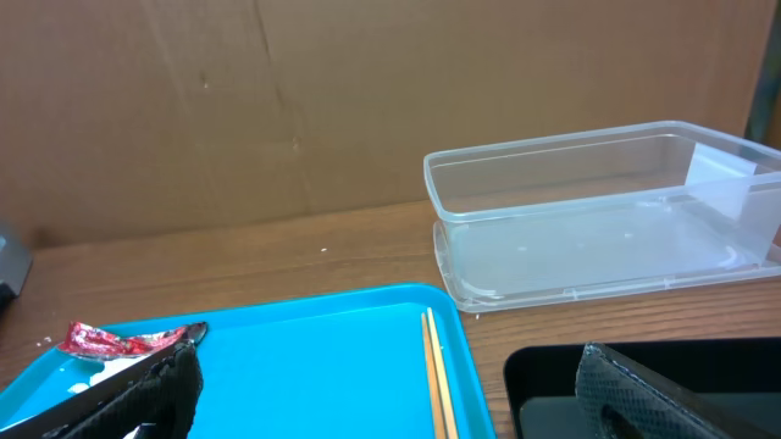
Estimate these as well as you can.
The red shiny wrapper @ x=90, y=343 lies roughly 15.6 inches from the fingertips.
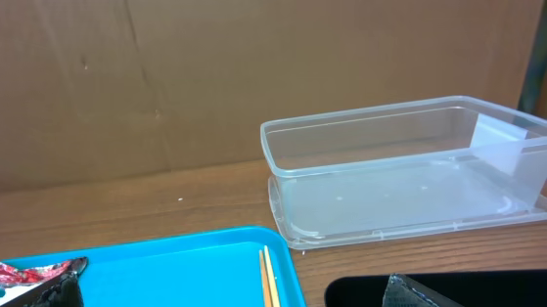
The black tray @ x=504, y=295 lies roughly 11.1 inches from the fingertips.
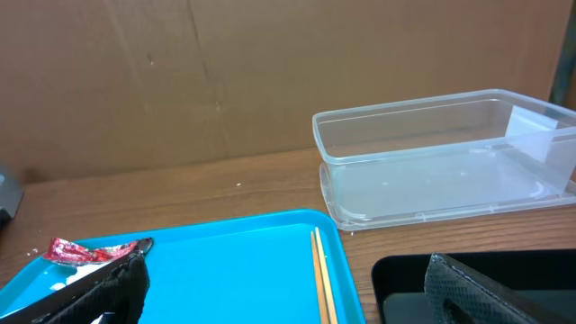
The black tray @ x=536, y=273 lies roughly 11.1 inches from the fingertips.
